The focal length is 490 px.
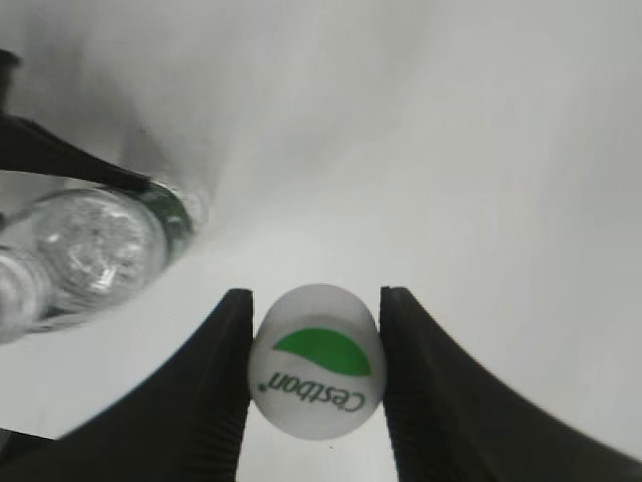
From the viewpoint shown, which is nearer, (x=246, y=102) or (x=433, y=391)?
(x=433, y=391)

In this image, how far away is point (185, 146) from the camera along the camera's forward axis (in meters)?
0.317

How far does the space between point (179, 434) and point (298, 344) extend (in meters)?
0.038

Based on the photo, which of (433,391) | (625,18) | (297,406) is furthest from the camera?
(625,18)

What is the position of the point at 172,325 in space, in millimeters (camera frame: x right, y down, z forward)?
(-105, 72, 345)

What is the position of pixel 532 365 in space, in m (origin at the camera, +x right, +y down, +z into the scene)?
(0.150, 0.102, 0.356)

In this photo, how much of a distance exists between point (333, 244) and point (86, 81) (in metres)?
0.186

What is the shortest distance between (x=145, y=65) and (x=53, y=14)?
0.060 metres

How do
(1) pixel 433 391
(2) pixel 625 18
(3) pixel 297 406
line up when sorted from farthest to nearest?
1. (2) pixel 625 18
2. (3) pixel 297 406
3. (1) pixel 433 391

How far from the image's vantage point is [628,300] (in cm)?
34.5

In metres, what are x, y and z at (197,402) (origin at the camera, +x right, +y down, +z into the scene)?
(-0.019, 0.026, 0.073)

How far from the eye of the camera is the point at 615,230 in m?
0.334

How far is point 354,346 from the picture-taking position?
0.331 feet

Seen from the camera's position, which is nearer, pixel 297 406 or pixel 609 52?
pixel 297 406

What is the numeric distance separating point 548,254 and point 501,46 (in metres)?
0.141

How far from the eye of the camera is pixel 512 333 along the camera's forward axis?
1.148 ft

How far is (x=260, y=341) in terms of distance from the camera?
10.4cm

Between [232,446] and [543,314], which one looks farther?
[543,314]

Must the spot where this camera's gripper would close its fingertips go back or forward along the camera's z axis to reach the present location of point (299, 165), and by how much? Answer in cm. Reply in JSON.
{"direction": "forward", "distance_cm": 20.0}

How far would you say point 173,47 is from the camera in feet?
0.998

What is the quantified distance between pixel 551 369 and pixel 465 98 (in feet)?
0.664

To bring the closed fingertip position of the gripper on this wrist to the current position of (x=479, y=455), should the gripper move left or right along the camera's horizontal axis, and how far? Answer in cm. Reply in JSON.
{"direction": "right", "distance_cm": 2.0}

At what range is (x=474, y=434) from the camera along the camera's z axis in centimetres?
6.4

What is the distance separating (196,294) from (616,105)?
0.990ft

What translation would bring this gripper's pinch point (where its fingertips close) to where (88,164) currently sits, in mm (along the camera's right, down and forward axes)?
(-108, -53, 110)

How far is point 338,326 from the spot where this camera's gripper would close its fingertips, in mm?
21

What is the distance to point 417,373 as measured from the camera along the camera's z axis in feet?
0.273
